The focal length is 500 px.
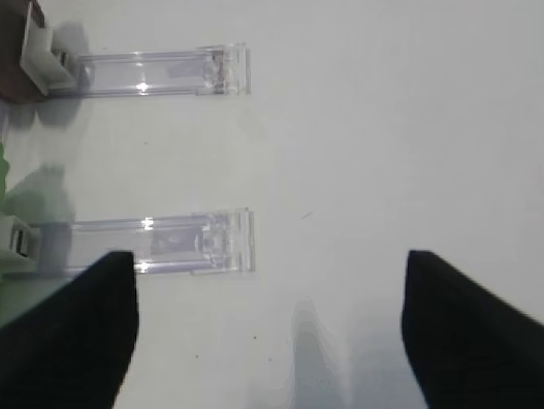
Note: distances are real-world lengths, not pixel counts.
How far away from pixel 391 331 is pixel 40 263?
210 millimetres

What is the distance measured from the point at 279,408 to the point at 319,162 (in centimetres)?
14.8

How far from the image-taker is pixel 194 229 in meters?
0.314

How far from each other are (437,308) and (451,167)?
9.59 inches

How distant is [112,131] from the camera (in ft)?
1.109

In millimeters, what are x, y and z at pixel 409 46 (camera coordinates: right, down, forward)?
(99, -114, 360)

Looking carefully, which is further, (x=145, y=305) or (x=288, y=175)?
(x=288, y=175)

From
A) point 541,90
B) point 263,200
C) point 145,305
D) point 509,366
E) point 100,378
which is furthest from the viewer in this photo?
point 541,90

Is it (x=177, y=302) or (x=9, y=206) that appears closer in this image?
(x=177, y=302)

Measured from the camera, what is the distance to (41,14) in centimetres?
33.0

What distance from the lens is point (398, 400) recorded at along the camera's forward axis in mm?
279

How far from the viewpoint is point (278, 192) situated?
322 mm

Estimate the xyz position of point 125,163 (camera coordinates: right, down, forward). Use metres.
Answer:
(-0.096, -0.027, 0.330)

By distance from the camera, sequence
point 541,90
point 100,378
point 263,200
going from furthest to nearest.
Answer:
point 541,90 > point 263,200 > point 100,378

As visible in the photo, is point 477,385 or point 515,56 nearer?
point 477,385

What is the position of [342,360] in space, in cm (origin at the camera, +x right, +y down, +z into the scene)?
(3.9, 8.7, 28.6)

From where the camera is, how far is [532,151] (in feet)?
1.086

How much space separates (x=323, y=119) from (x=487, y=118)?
11.0cm

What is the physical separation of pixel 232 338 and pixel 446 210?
0.152 meters

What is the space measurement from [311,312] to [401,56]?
193 millimetres

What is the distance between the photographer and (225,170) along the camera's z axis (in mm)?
327

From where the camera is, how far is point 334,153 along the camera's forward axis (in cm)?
33.1

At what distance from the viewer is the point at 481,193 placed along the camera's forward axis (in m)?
0.321
